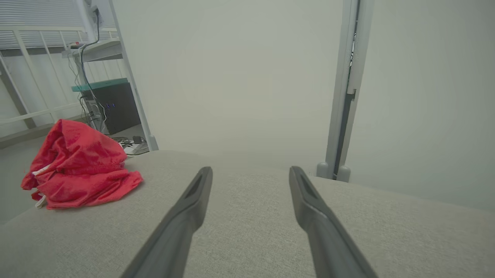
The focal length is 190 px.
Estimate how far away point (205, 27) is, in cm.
70.0
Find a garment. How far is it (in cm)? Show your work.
Pixel: (79, 175)
Endpoints: (67, 207), (107, 136)
Size in the image = √((107 - 67)² + (207 - 136)²) = 81 px
Real size ≈ 16.2 cm
Depth = focal length · real size / size in the image = 190 · 16.2 / 81 = 38.0 cm
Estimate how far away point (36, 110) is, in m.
2.27
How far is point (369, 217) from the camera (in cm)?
29.4
